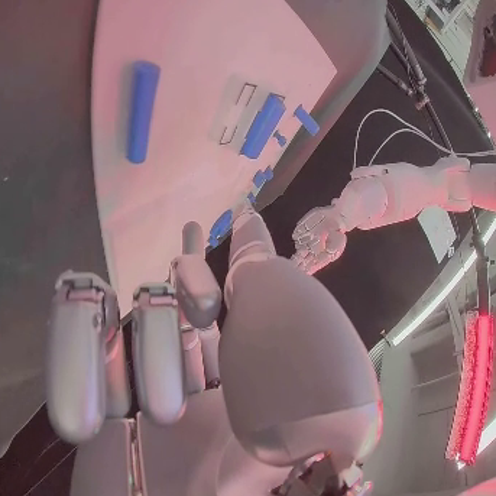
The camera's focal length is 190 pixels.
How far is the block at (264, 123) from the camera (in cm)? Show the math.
True span: about 6.2 cm
Opposite edges: (246, 155), (280, 96)
Apparent span = sqrt((280 - 246)^2 + (155 - 96)^2) = 68 px
Distance = focal length * true span / apparent span = 190 * 6.2 / 68 = 17.3 cm
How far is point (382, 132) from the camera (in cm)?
52.1
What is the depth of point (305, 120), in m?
0.244
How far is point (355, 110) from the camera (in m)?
0.537
